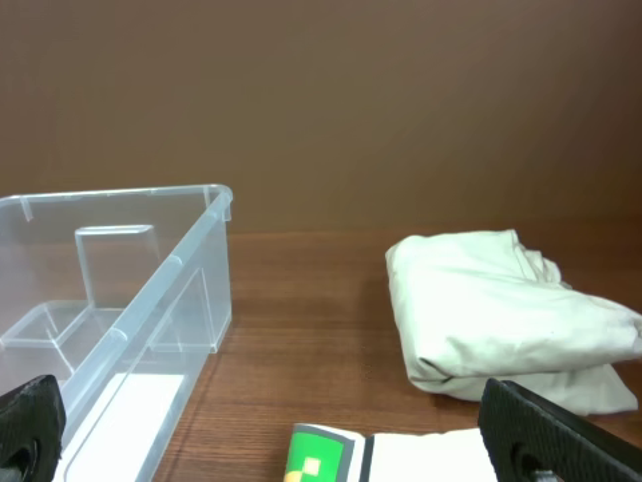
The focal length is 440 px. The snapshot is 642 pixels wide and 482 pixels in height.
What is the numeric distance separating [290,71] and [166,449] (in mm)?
420

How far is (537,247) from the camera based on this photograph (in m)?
0.555

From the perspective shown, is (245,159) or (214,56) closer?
(214,56)

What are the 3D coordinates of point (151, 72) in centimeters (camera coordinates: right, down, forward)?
(-21.3, -21.2, 52.7)

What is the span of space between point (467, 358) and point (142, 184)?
48.8 centimetres

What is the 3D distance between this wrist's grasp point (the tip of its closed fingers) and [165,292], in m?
0.198

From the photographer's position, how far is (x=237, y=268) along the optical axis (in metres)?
0.552

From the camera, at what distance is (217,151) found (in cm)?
57.1

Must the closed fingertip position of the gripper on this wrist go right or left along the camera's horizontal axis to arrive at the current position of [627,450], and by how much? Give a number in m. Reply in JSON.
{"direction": "right", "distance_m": 0.054}

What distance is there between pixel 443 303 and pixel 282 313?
0.581 feet

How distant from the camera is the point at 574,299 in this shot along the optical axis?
0.331 meters

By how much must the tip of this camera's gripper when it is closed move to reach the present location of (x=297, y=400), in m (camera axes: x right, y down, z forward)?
(-0.011, 0.093, 0.251)

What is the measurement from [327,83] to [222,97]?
0.432ft

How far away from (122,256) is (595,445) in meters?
0.462

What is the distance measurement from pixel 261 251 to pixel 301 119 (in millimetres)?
182

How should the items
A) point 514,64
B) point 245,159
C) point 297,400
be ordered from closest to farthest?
1. point 297,400
2. point 514,64
3. point 245,159

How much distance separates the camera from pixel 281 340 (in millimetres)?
415

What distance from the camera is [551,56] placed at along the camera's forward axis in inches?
19.49

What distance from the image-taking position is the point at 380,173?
0.572 meters

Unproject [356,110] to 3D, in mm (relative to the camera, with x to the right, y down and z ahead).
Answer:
(42, -159, 535)

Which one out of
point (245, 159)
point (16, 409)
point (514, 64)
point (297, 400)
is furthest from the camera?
point (245, 159)

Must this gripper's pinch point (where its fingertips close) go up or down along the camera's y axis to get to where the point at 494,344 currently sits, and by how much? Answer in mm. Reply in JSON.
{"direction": "down", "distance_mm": 36}

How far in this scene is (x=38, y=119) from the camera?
56.5cm

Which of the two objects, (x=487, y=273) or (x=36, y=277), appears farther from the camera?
(x=36, y=277)

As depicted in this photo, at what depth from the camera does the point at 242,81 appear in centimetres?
52.6

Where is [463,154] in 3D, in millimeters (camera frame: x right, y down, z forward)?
(175, -107, 554)

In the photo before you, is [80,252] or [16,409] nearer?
[16,409]
